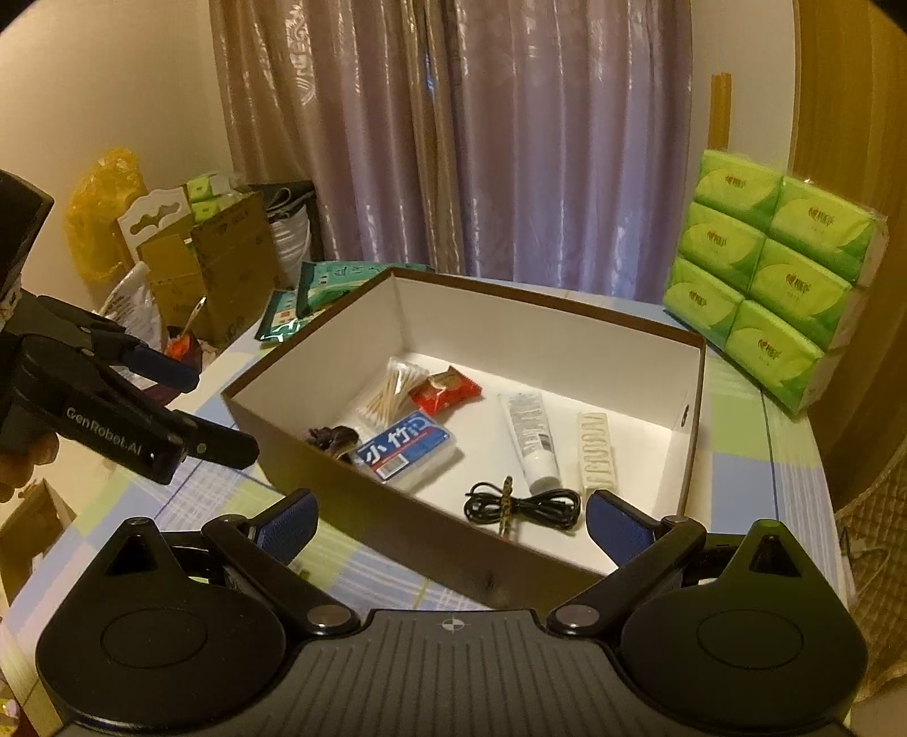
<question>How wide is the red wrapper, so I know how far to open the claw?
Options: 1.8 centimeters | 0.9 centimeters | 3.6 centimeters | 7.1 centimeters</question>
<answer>3.6 centimeters</answer>
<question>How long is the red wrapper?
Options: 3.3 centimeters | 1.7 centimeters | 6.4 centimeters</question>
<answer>6.4 centimeters</answer>
